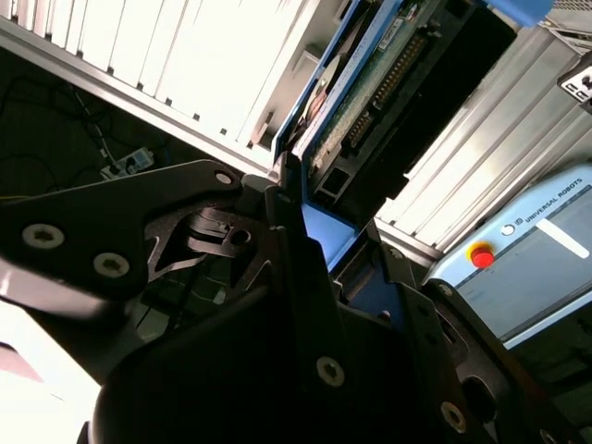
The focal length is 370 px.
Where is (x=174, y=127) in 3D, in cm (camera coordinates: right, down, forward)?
(-16.4, -12.6, 49.7)

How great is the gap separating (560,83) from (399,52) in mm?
302

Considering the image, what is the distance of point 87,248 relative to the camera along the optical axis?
0.227ft

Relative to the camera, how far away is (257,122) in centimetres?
48.1

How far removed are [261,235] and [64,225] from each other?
0.052 meters

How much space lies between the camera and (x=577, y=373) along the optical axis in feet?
6.315

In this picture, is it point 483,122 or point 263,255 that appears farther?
point 483,122

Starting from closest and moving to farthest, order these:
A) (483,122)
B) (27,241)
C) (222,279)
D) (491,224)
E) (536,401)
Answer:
1. (27,241)
2. (536,401)
3. (483,122)
4. (491,224)
5. (222,279)

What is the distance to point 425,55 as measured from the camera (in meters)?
0.105

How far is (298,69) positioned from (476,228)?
340 millimetres

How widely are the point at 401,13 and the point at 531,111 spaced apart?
43.4 cm

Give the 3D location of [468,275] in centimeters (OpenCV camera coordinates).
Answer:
(26.1, 8.3, 54.7)

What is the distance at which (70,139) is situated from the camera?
4.690ft

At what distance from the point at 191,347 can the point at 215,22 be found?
1.468ft

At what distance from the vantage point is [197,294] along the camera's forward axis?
1800 millimetres

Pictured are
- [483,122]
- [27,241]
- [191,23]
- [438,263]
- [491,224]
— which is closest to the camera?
[27,241]

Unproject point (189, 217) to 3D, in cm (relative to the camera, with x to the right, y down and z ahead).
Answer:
(-3.0, -0.1, 10.4)

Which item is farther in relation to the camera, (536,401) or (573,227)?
(573,227)

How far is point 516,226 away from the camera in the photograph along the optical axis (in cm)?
49.7

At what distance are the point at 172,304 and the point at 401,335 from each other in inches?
64.80

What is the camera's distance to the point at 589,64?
299mm

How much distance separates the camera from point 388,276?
0.373 feet

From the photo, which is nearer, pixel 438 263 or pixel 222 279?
pixel 438 263
